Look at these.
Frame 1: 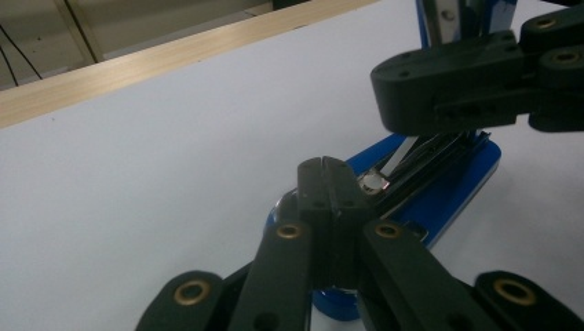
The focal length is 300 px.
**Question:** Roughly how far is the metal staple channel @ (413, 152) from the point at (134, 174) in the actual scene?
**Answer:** 143 mm

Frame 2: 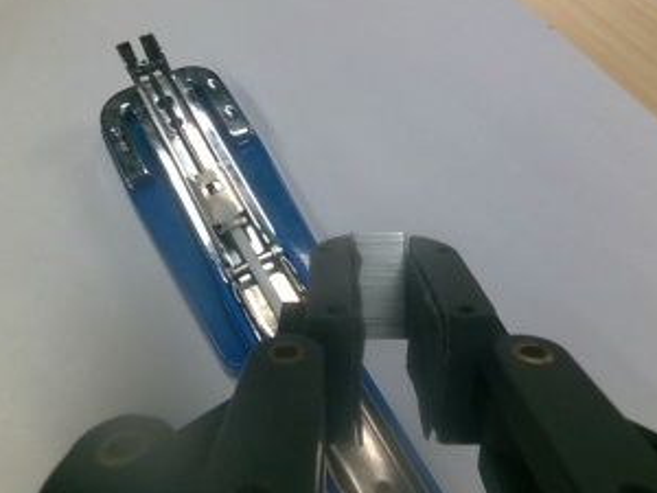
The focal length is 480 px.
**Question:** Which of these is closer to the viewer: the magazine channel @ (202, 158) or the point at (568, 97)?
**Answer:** the magazine channel @ (202, 158)

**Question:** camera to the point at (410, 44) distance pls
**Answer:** 233 mm

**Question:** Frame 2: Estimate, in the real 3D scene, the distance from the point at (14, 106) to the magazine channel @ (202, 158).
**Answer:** 117 mm

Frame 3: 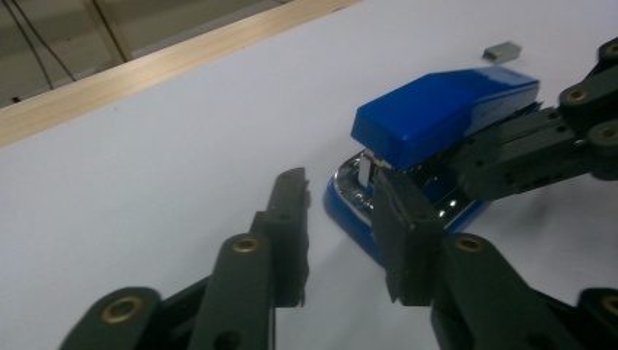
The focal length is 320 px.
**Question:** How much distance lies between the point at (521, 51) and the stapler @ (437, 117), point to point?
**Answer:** 197 mm

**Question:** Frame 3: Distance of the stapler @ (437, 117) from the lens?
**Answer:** 106 mm

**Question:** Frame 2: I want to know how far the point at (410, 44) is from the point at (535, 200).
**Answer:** 100 mm

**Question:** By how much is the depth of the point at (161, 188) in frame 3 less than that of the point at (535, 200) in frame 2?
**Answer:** 27 mm

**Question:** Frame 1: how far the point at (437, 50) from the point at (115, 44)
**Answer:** 1387 mm

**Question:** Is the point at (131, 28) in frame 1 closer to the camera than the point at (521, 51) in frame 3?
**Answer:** nope

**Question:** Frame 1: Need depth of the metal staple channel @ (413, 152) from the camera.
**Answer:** 134 mm

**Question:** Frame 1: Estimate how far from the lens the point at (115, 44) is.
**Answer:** 1173 mm

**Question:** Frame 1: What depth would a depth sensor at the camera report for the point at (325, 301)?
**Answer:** 108 mm

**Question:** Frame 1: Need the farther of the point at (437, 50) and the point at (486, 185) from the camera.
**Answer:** the point at (486, 185)

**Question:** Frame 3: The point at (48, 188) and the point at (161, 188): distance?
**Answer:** 63 mm

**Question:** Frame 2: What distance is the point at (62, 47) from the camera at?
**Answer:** 235 mm

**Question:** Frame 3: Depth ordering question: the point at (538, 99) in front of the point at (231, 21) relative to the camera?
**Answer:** yep

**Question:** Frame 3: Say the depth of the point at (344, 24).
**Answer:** 288 mm

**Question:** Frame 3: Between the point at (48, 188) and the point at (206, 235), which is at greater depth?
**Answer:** the point at (48, 188)

